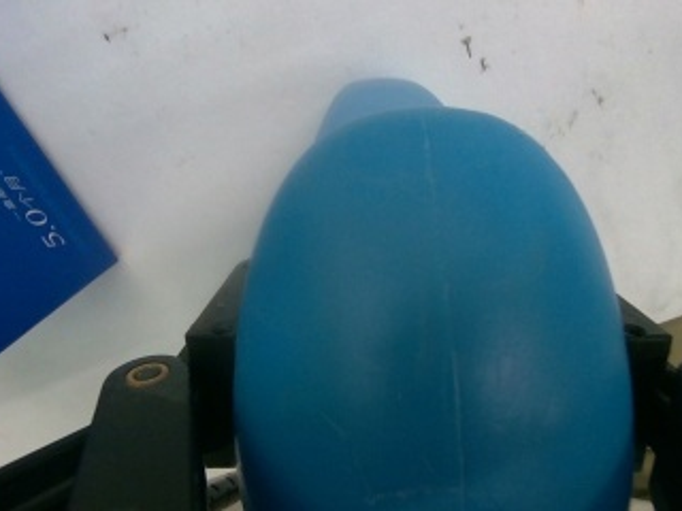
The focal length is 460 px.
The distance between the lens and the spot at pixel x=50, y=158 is 0.23 metres.
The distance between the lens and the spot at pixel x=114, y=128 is 0.23 metres.
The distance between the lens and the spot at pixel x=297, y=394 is 0.07 metres.
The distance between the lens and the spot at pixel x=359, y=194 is 0.07 metres.
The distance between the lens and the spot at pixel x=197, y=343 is 0.08 metres.
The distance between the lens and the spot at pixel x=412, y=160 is 0.07 metres.
